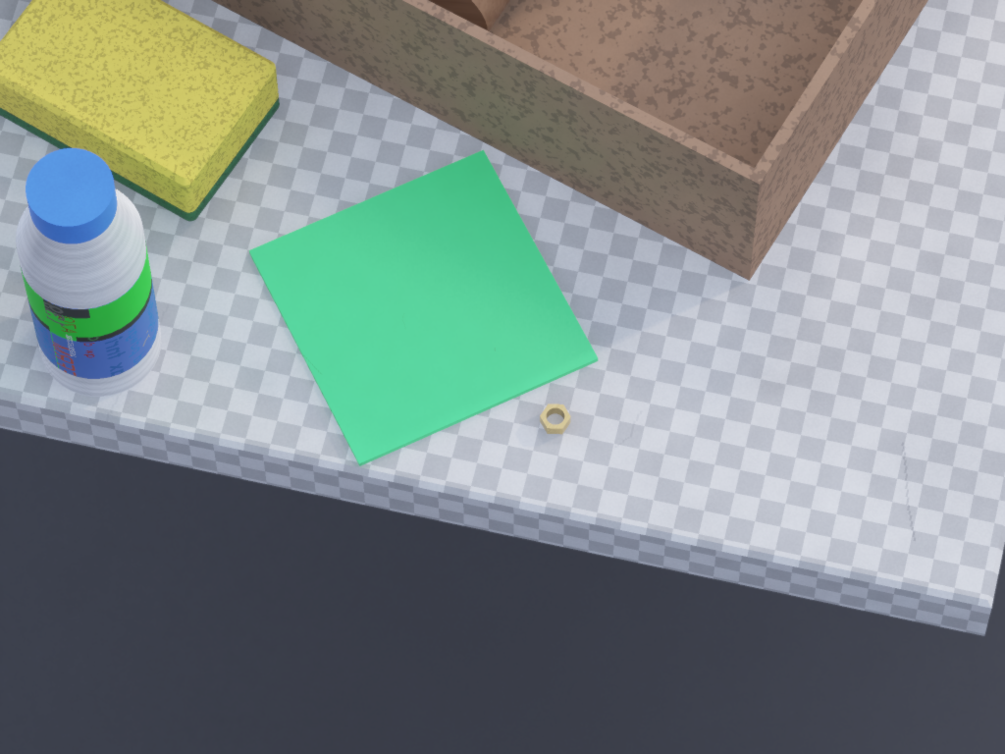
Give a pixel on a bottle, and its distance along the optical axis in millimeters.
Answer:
[87,276], 1492 millimeters

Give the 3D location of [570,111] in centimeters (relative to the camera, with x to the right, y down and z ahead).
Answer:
(2.4, -9.5, 155.6)

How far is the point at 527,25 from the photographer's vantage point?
163.4 cm

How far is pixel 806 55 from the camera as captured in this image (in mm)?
1628

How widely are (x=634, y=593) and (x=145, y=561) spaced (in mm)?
264

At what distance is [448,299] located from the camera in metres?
1.58

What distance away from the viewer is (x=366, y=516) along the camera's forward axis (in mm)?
2358

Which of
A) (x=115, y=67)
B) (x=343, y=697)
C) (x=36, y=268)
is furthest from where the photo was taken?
(x=343, y=697)

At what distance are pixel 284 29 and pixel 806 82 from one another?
196 millimetres

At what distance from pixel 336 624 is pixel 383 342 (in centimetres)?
76.8

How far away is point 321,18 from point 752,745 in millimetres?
794

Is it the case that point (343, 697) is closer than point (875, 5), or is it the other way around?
point (875, 5)

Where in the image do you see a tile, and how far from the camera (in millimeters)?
(422, 307), 1584 millimeters

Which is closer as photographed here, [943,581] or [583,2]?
[943,581]

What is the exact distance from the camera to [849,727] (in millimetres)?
2304

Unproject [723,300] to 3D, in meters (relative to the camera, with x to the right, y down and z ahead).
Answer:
(0.081, -0.028, 1.587)

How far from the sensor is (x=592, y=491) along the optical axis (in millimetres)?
1555

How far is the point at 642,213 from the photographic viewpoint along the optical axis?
5.225 feet

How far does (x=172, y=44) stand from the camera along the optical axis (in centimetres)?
159.9
